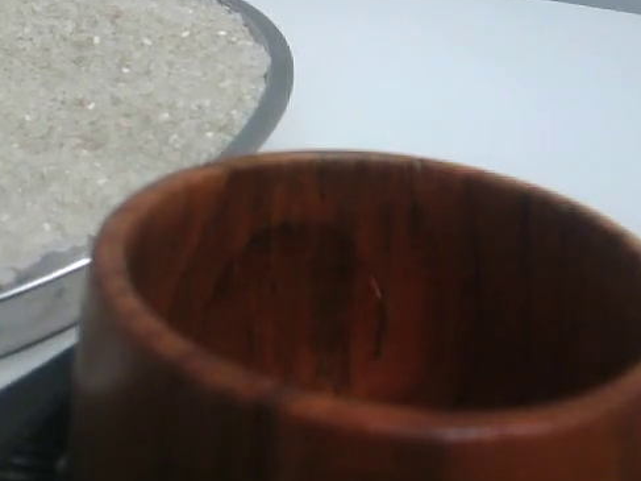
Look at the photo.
1. Check the photo: how much farther is point 423,41 than point 49,345?
0.155 m behind.
2. Check the photo: how much farther is point 352,33 than point 261,141?
0.147 m behind.
3. Check the photo: how much farther is point 365,5 than point 428,132?
0.107 m behind.
4. Tell me if point 5,152 is beyond 0.4 m from the camera.
no
5. How far are point 428,132 and point 365,5 from each other?
My estimate is 0.141 m.
